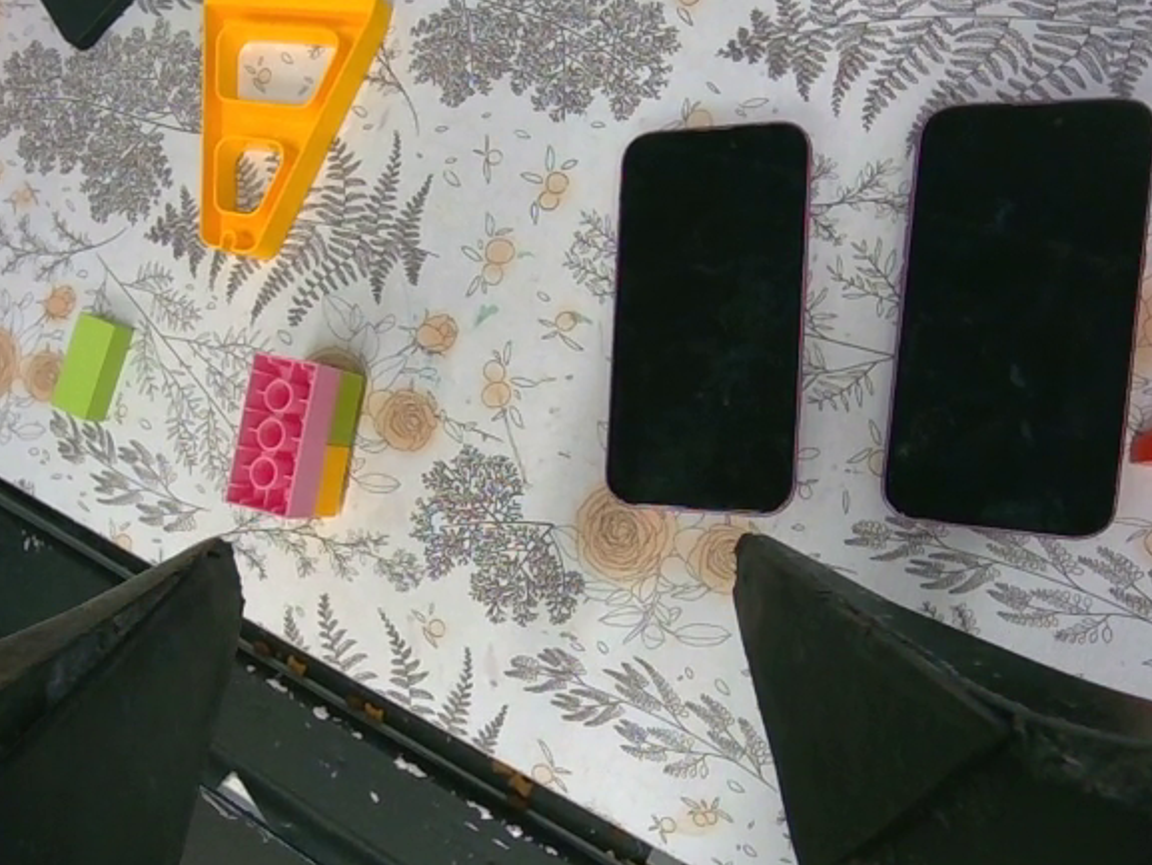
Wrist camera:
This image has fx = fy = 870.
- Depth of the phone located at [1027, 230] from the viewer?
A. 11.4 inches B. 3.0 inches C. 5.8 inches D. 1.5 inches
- A. 11.4 inches
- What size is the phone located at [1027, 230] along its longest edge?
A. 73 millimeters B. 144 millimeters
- B. 144 millimeters
